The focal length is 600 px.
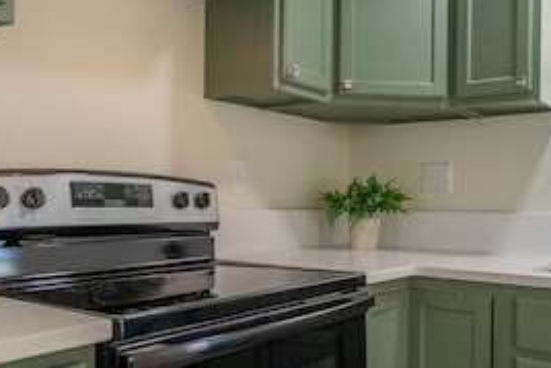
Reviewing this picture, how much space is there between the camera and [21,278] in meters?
1.38

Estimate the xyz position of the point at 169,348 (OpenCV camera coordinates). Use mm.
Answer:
(-178, 280, 1013)

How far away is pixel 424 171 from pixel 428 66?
0.54 m

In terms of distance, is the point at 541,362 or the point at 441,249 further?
the point at 441,249

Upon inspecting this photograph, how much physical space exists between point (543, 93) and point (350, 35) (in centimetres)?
69

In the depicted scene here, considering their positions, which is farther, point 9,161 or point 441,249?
point 441,249

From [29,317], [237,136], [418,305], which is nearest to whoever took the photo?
[29,317]

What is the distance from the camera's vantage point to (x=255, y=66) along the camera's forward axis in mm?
1916

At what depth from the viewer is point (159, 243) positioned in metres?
1.69

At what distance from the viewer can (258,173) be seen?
2.24m

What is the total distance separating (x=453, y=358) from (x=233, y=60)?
116cm

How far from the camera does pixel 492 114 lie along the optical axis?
7.45 ft

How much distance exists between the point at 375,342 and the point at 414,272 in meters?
0.25

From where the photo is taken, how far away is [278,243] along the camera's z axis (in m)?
2.28

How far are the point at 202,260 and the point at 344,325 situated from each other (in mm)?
529

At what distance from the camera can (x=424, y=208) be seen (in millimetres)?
2485

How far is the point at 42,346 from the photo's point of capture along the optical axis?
88 cm

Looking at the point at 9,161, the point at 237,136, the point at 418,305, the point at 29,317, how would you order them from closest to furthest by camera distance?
the point at 29,317
the point at 9,161
the point at 418,305
the point at 237,136

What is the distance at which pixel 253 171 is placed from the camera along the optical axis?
2.22 m

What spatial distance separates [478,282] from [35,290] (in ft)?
3.85

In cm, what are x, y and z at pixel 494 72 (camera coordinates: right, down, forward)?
(76, -38, 204)

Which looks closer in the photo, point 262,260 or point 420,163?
point 262,260

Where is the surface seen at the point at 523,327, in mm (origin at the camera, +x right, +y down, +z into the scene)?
(688, 400, 1610)
